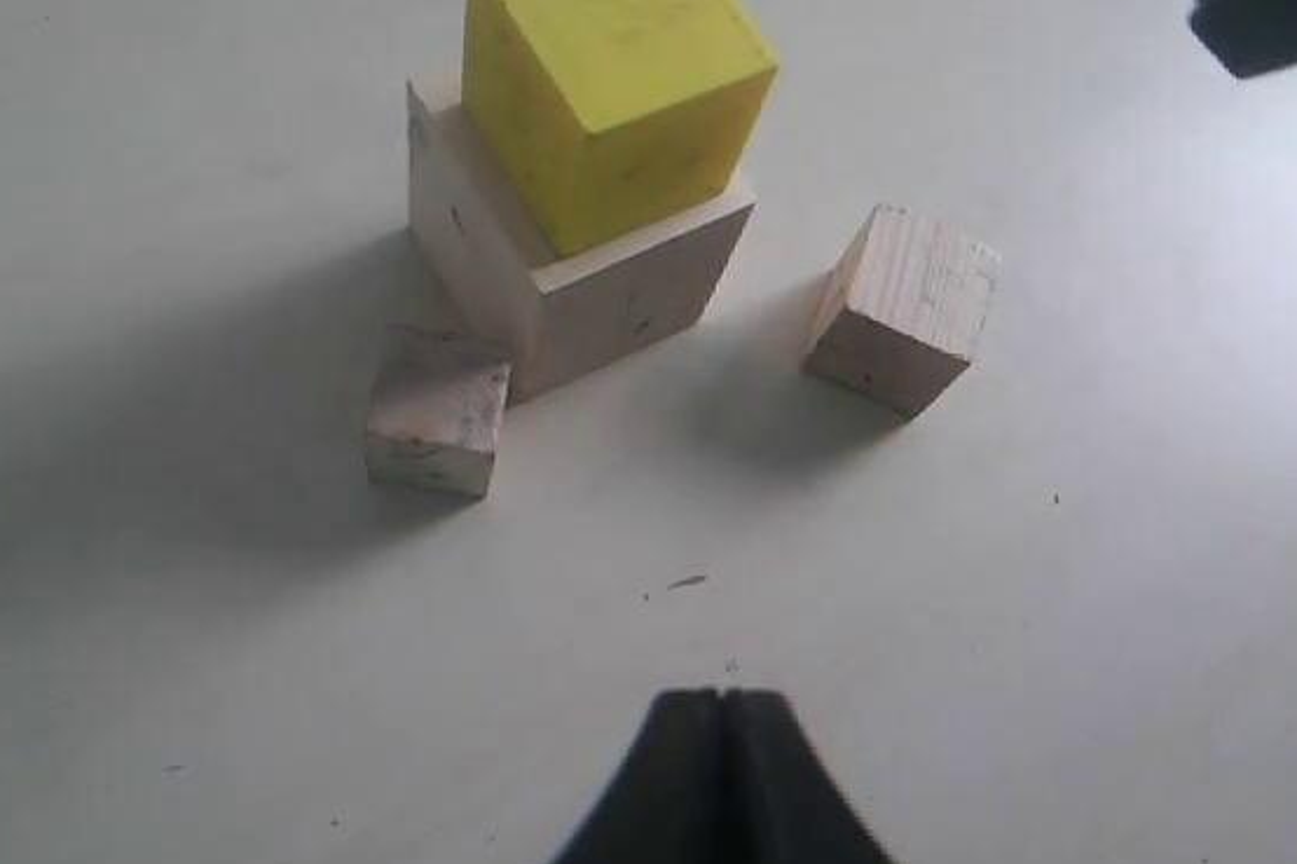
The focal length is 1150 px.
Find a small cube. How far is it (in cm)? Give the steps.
Pixel: (907, 298)
Endpoints: (866, 395), (945, 225)
Apparent size = sqrt((945 - 866)^2 + (395 - 225)^2) = 187 px
True size: about 6.7 cm
Distance = focal length * true size / apparent size = 1150 * 6.7 / 187 = 41.2 cm
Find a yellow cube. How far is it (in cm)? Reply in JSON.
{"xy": [616, 76], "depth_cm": 29.1}
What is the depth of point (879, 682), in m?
0.40
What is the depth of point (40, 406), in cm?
36.4
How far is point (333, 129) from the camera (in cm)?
42.5
